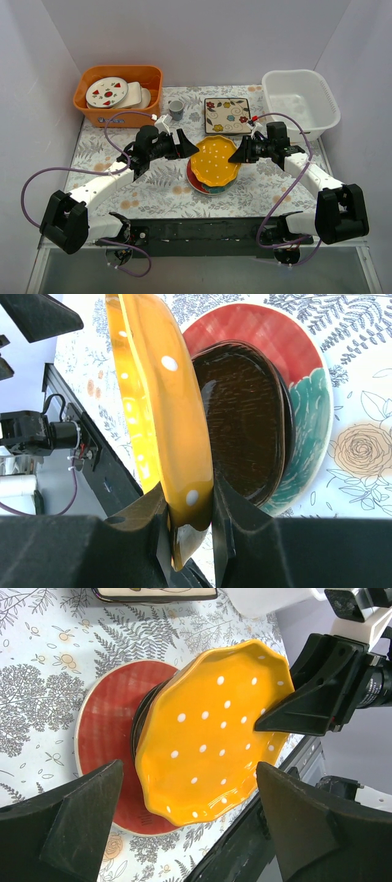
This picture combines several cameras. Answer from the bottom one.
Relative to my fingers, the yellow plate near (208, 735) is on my right.
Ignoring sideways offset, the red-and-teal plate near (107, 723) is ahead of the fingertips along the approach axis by 9.9 cm.
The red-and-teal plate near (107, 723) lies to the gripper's left.
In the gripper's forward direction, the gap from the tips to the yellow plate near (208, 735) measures 6.9 cm.
